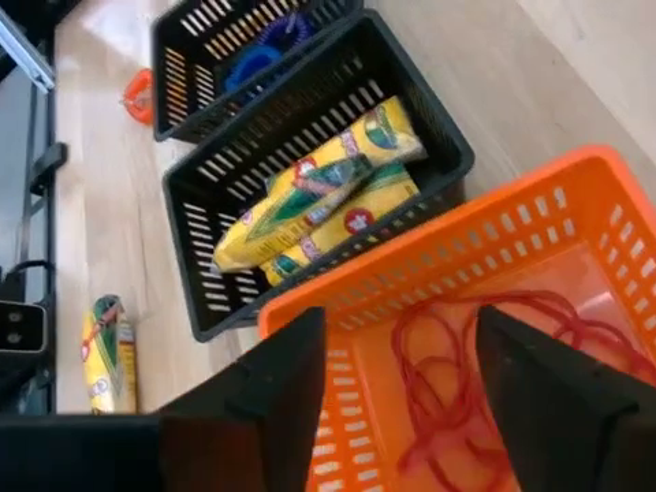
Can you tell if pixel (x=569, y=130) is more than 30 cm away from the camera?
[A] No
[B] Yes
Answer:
A
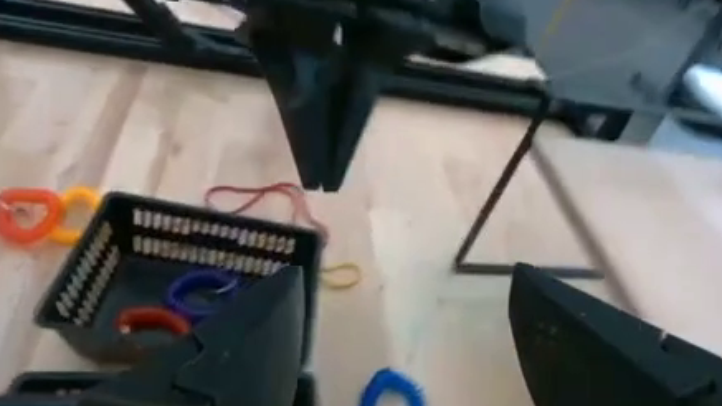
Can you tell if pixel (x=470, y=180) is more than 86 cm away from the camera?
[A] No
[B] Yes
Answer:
A
